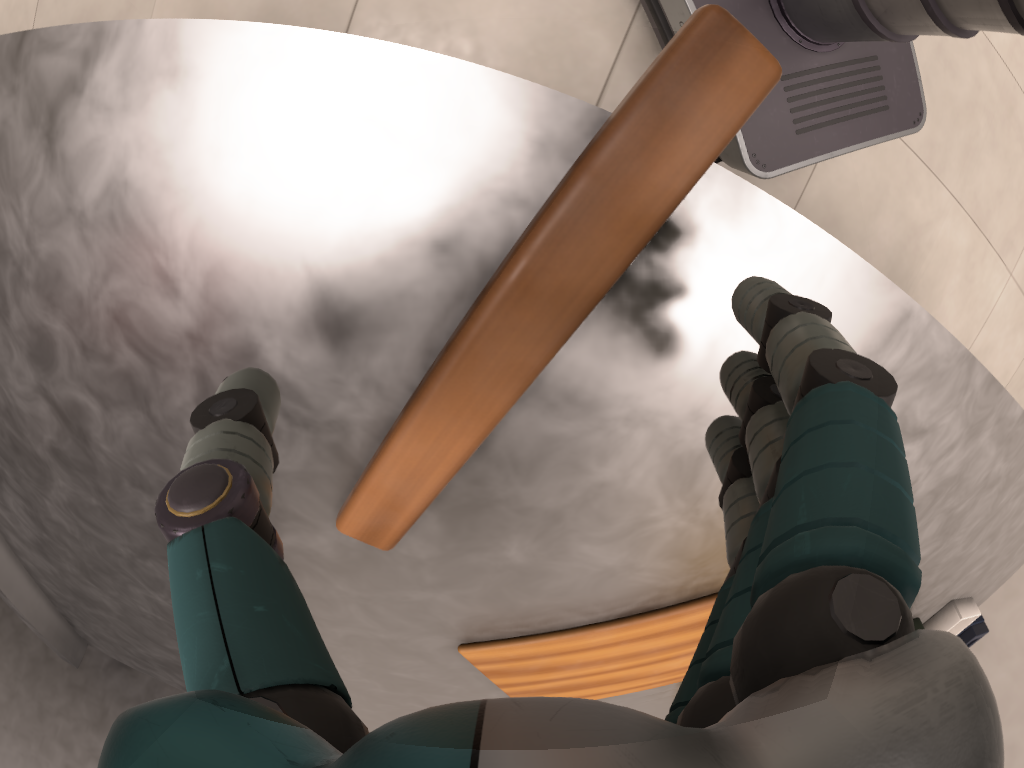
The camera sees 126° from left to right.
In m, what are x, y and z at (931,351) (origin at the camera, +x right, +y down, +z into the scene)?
(0.329, -0.025, 0.261)

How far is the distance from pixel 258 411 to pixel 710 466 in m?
0.292

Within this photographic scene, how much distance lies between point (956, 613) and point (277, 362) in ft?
3.974

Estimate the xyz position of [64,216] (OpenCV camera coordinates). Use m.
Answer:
(-0.299, -0.112, 0.194)

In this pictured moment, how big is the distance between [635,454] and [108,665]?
155.5cm

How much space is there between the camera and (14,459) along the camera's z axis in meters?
0.327

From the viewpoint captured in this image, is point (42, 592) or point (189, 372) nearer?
point (189, 372)

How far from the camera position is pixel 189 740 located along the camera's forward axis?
0.037m

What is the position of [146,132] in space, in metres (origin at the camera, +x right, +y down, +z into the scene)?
(-0.204, -0.140, 0.176)

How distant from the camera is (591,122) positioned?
0.629ft

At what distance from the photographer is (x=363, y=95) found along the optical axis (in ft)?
0.596

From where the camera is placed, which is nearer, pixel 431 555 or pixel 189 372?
pixel 189 372

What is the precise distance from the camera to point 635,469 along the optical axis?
1.033 feet

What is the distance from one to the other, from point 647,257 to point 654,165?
0.187 ft

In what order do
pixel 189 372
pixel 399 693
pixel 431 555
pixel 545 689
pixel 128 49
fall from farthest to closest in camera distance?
1. pixel 399 693
2. pixel 545 689
3. pixel 431 555
4. pixel 189 372
5. pixel 128 49

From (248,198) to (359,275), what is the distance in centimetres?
7.6

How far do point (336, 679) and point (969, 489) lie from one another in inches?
26.57

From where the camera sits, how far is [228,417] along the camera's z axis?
0.155m

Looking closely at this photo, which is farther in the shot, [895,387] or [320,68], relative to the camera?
[320,68]

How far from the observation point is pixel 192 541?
98 mm

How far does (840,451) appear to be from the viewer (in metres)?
0.074

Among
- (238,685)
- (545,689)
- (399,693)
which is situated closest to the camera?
(238,685)

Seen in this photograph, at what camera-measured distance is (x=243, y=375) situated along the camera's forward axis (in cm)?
18.5
